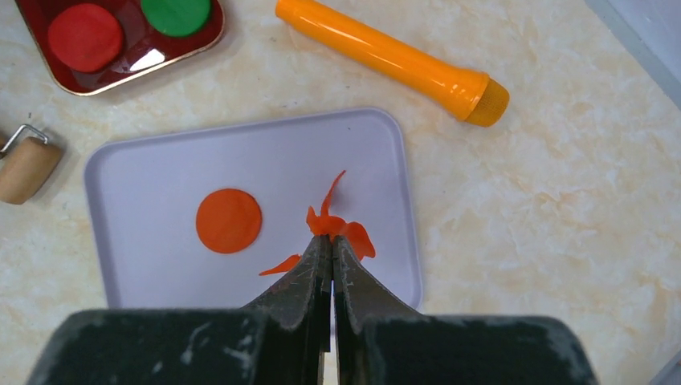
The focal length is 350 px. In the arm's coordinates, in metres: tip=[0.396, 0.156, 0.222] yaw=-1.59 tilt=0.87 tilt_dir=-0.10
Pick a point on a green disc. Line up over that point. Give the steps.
Green disc: pixel (178, 16)
Where the gripper would land: (317, 214)
Gap right in the picture ≈ -0.133 m
Gap up in the picture ≈ 0.190 m
Picture right, in the arm's axes = (cos(yaw), sin(yaw)) = (cos(-1.59), sin(-1.59)) = (-0.019, -1.000)
Picture up, in the arm's axes = (-sin(yaw), cos(yaw)) = (1.000, -0.019)
Move = gap right × picture right + gap up × picture up = -0.133 × (-0.019, -1.000) + 0.190 × (1.000, -0.019) = (0.193, 0.129) m
Goal = tip + move = (0.396, 0.156) + (0.193, 0.129) = (0.589, 0.285) m
Length of the move = √(0.193² + 0.129²) = 0.232 m
Lined up before moving (within 0.02 m)? 0.232 ≥ 0.02, so no
